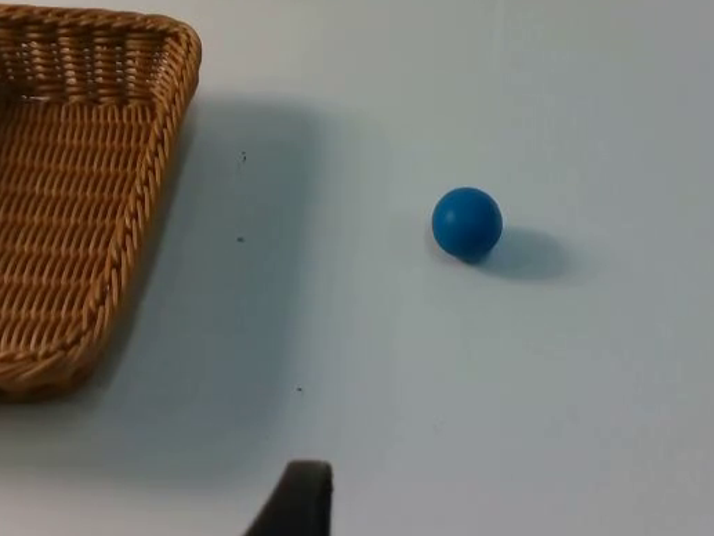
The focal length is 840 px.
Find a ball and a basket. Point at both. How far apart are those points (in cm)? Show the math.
Ball: at (466, 221), depth ≈ 48.2 cm
Basket: at (147, 218), depth ≈ 44.8 cm
Offset across the image ≈ 17.3 cm
Depth offset = 48.2 − 44.8 = 3.4 cm
Straight-line distance = √(offset across the image² + depth offset²) = √(17.3² + 3.4²) = 17.6 cm
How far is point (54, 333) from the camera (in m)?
0.456
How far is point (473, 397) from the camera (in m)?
0.445
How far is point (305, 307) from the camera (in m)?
0.480
